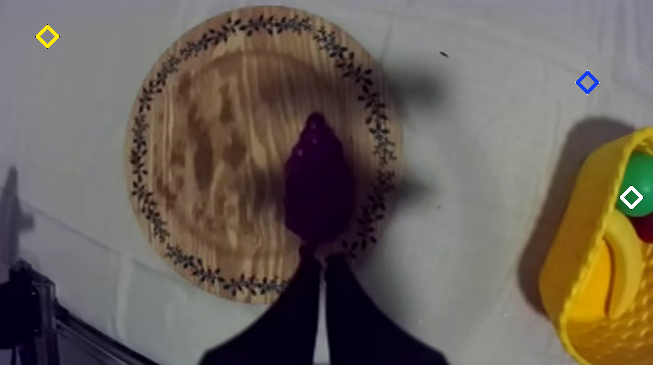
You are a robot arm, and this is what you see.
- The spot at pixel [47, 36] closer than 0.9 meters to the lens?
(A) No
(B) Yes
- B
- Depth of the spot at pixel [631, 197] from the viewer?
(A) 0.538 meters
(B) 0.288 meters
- B
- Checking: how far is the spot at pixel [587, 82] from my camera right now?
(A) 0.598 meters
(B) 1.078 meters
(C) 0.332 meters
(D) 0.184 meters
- C
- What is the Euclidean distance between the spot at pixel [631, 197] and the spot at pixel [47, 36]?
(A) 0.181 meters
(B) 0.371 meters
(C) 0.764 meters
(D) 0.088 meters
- C
